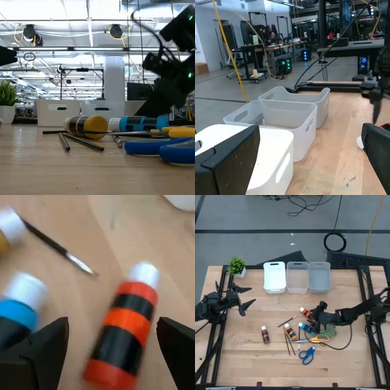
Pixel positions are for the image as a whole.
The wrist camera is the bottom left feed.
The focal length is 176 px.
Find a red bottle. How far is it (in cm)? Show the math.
Position in the image: (124, 330)
Endpoints: (103, 321), (148, 333)
Span in the image = √((148 − 103)² + (333 − 321)²) = 47 px
Real span ≈ 3.2 cm
Depth = focal length × real span / span in the image = 176 × 3.2 / 47 = 12.0 cm
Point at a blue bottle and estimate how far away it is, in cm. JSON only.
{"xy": [13, 312], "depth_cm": 10.5}
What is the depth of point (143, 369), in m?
0.12
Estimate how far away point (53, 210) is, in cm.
21.1
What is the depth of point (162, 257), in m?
0.19
